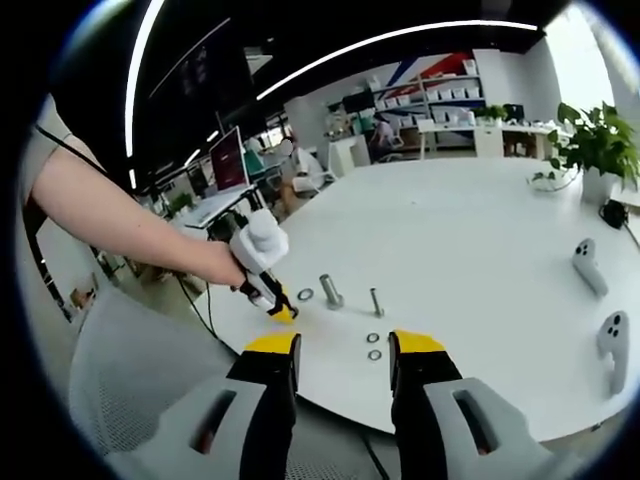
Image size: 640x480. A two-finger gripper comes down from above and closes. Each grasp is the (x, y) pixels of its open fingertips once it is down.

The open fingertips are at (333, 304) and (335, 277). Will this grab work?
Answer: Yes

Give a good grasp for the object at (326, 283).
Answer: [[320, 293], [341, 287]]

